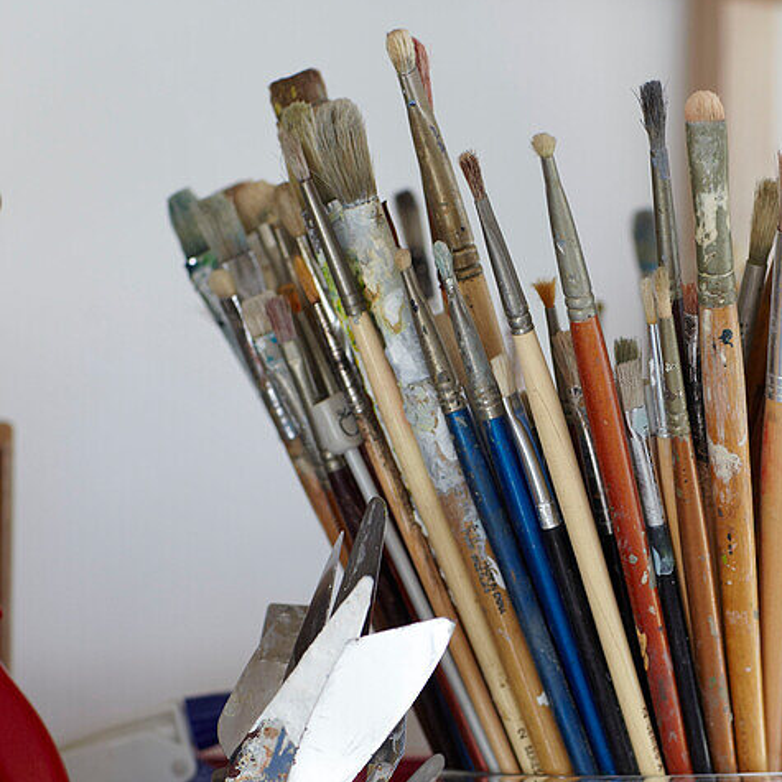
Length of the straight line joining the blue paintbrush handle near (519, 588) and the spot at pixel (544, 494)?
1.1 inches

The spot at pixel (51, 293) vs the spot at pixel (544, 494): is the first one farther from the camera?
Yes

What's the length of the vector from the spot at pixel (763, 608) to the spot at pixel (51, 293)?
11.5 inches

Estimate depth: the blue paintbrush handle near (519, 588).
38.7 inches

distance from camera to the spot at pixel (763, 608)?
39.0 inches

